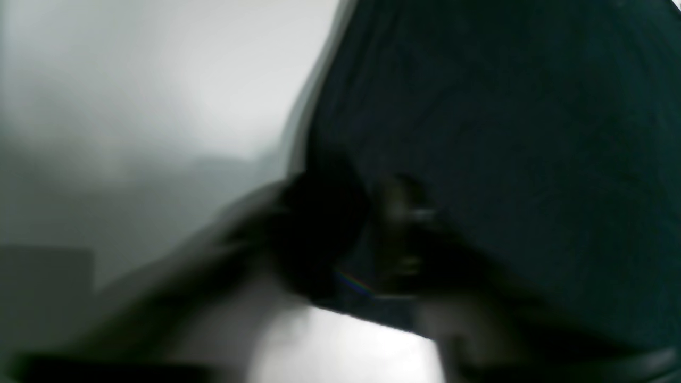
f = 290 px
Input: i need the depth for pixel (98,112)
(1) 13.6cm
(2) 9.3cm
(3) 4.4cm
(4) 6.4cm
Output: 2
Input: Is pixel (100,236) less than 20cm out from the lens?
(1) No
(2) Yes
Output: 2
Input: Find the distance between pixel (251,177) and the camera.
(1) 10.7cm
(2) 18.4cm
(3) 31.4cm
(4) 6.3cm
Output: 1
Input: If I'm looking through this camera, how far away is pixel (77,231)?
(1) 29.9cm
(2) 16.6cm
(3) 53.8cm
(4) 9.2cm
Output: 4
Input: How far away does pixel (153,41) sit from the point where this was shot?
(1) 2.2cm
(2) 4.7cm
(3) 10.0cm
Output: 3
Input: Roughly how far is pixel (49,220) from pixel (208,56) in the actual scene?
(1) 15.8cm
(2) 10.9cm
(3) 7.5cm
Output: 3
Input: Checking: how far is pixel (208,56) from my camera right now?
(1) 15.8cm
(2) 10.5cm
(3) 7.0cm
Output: 2
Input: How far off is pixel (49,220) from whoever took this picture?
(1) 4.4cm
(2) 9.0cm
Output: 2
